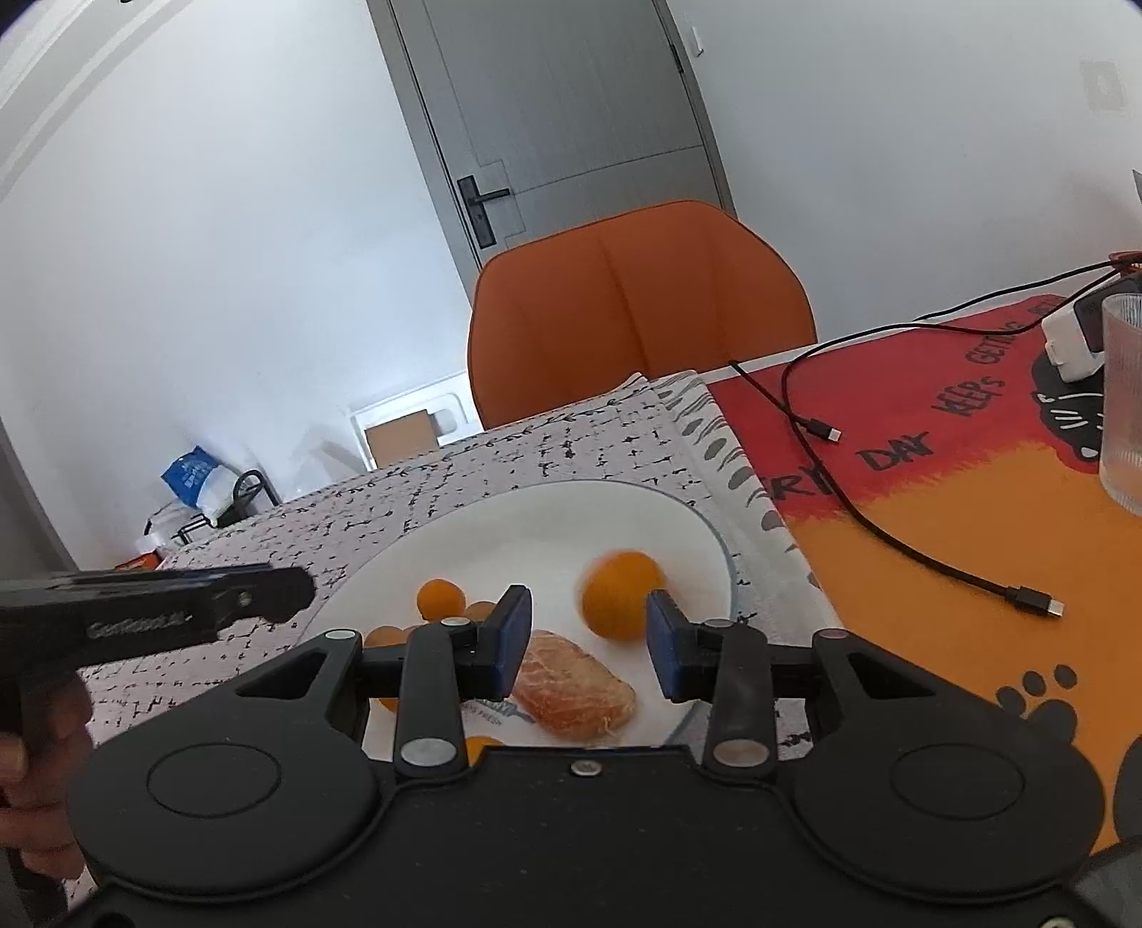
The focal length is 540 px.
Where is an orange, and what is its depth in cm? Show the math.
Location: (616, 584)
Edge pixels: (602, 636), (637, 551)
Size in the image = √((637 - 602)² + (636 - 551)²) = 92 px
True size ≈ 3.8 cm
Distance = focal length × true size / size in the image = 540 × 3.8 / 92 = 22.3 cm
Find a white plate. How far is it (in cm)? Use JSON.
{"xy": [533, 536], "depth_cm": 28.1}
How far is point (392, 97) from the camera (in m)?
1.279
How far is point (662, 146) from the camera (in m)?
1.416
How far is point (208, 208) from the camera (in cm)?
134.2
